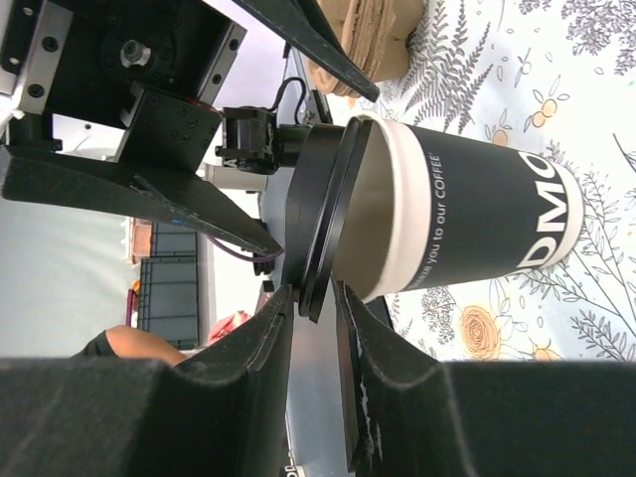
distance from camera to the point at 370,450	68 mm
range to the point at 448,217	151 mm
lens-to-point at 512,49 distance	232 mm
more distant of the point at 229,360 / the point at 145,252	The point at 145,252
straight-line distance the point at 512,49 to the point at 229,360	247 mm
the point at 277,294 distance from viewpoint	132 mm
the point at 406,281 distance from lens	159 mm
